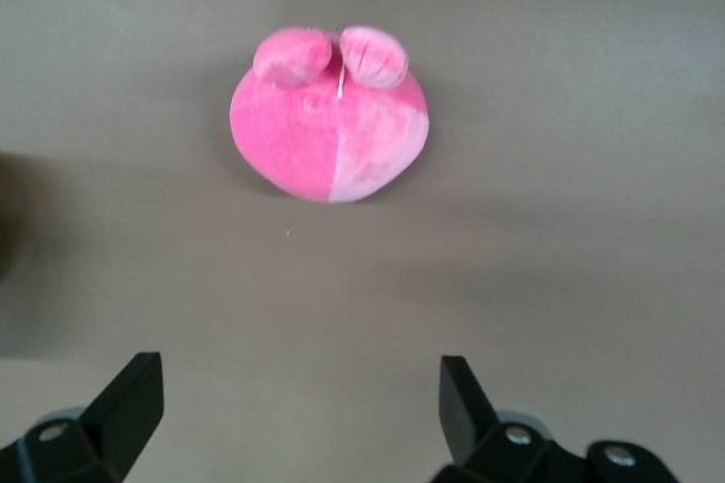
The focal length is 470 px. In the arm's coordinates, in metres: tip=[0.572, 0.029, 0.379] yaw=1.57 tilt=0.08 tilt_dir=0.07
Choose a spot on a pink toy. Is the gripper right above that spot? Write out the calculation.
Pink toy: at (330, 121)
Where the gripper would land: (321, 202)
Offset right in the picture ~ 0.009 m
Offset up in the picture ~ 0.076 m
Picture right, in the arm's axes = (cos(yaw), sin(yaw)) = (cos(1.57), sin(1.57)) = (0.001, 1.000)
Picture up, in the arm's axes = (-sin(yaw), cos(yaw)) = (-1.000, 0.001)
Move = offset right * picture right + offset up * picture up = 0.009 * (0.001, 1.000) + 0.076 * (-1.000, 0.001) = (-0.076, 0.009) m
Target = tip + move = (0.572, 0.029) + (-0.076, 0.009) = (0.496, 0.038) m
Distance to move = sqrt((-0.076)**2 + 0.009**2) = 0.077 m
Lined up (within 0.02 m)? 0.077 >= 0.02, so no
